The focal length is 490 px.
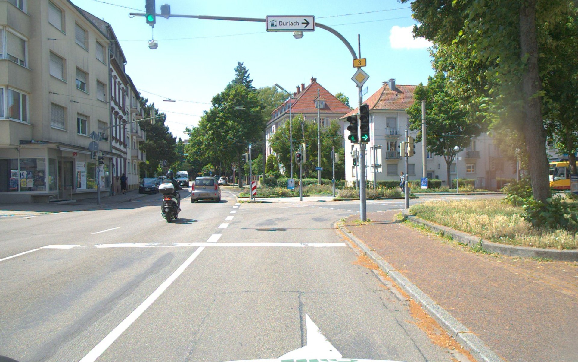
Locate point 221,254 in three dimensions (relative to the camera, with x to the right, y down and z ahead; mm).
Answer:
(-1389, 1402, 9372)

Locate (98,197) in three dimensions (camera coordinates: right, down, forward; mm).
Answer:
(-15070, 1422, 37551)

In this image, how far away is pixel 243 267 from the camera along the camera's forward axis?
808 cm

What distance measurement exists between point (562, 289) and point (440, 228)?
5.40m

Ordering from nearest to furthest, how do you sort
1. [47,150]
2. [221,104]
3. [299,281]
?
[299,281] → [47,150] → [221,104]

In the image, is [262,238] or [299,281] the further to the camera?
[262,238]

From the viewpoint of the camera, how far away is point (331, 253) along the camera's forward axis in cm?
951

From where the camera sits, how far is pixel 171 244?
1072 centimetres

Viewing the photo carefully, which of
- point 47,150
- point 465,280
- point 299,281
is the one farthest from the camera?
point 47,150

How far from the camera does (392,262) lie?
26.7 ft

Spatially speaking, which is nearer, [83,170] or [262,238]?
[262,238]

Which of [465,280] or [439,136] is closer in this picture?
[465,280]

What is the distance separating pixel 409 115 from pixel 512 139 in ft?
147

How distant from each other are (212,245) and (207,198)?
58.2ft

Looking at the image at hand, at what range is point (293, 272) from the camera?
7742 millimetres

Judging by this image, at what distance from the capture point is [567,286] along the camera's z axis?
19.9 ft

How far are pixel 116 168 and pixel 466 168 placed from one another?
45.6 m

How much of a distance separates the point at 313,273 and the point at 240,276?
114 centimetres

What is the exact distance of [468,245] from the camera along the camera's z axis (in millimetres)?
9326

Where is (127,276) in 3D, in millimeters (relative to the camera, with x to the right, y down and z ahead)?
(-2537, 1437, 7436)

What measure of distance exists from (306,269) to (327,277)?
634mm

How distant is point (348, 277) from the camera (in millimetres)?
7334

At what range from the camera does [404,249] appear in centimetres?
941
